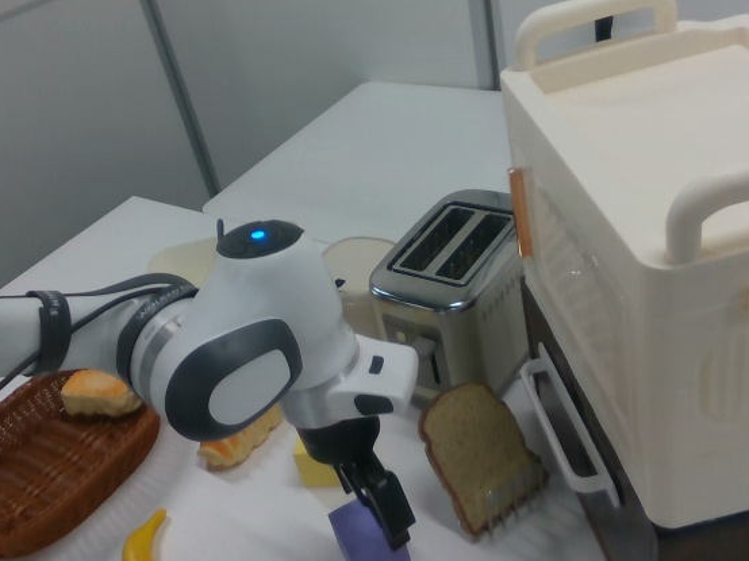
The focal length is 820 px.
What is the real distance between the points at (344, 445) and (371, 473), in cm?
4.2
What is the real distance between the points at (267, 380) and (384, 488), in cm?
17.7
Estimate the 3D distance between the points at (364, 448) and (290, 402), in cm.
9.1
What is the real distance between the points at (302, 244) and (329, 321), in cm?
7.0
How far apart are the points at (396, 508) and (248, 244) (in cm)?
28.3
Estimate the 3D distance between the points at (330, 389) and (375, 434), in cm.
8.9
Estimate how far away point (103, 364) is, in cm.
68.1
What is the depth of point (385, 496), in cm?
72.1
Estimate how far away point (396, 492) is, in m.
0.725
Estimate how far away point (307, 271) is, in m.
0.637
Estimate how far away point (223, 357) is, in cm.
60.1
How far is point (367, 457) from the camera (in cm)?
73.8
